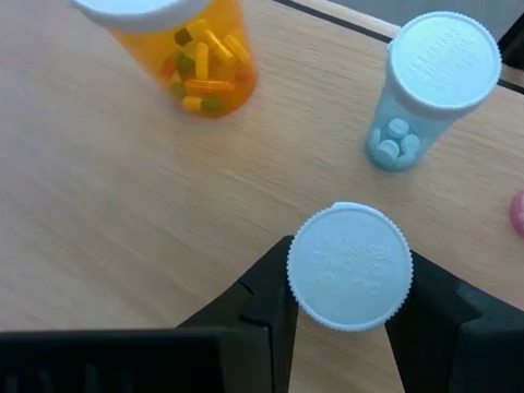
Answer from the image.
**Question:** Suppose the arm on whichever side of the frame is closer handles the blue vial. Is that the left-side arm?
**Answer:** No

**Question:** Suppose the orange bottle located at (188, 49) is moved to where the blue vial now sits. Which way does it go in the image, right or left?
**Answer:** Right

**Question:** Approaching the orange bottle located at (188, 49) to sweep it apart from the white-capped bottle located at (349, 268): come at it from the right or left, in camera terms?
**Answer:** Right

